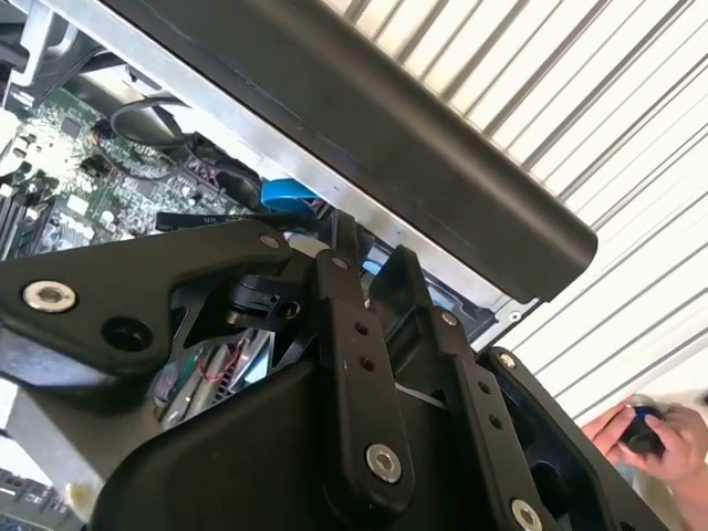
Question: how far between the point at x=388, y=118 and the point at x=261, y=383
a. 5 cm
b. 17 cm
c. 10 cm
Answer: c

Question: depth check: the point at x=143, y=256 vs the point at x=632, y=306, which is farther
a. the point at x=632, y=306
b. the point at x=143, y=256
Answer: a

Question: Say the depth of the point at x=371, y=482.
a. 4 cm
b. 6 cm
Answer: b

